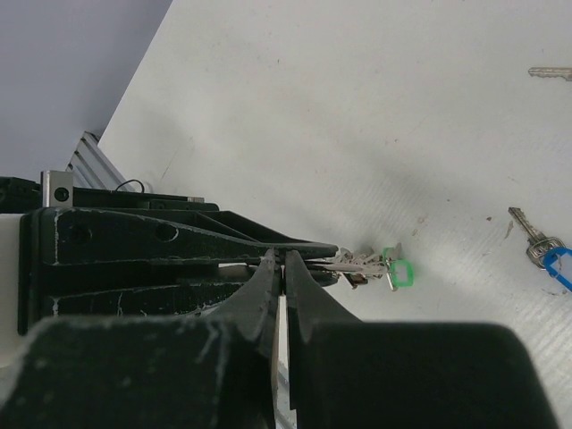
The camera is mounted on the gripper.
To slide the separate blue-tagged key at (557, 261) toward the centre of the photo, which side of it should I push, right or left? Answer: Right
If the gripper moved left, as seen from its wrist camera, would that carry it toward the silver key at (541, 245)? Answer: No
Which half of the photo would a careless crop have to discard to lose the separate blue-tagged key at (557, 261), right or left? Answer: Right
